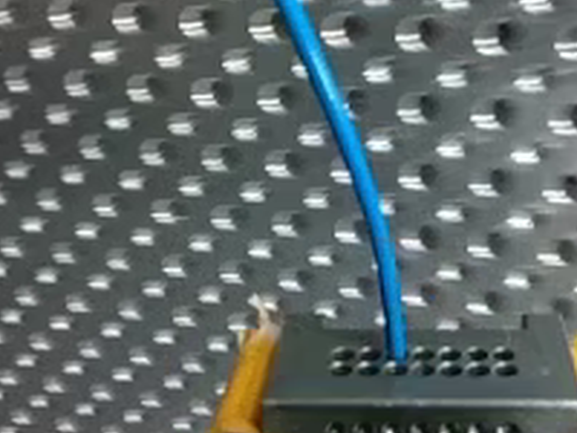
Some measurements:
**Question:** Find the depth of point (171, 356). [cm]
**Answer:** 31.0 cm

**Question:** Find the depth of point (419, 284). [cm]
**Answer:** 25.7 cm

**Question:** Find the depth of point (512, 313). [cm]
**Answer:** 25.0 cm

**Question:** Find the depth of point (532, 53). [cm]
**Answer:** 20.9 cm

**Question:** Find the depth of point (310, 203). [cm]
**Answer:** 25.7 cm

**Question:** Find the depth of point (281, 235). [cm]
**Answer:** 26.6 cm

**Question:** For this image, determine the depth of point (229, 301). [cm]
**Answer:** 28.7 cm

